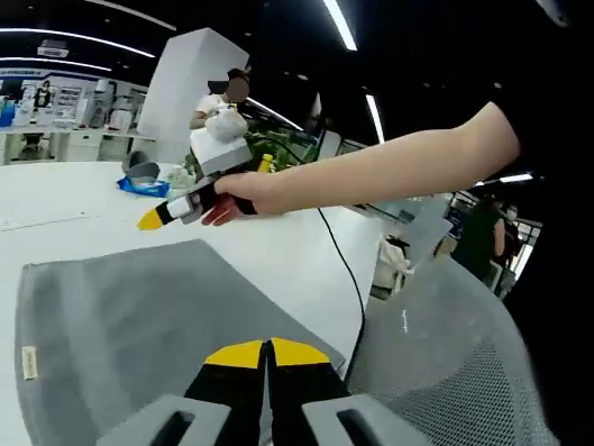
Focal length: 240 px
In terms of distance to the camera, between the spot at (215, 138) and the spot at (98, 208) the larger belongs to the spot at (98, 208).
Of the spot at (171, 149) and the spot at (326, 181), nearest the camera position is the spot at (326, 181).
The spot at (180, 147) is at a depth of 2983 mm.
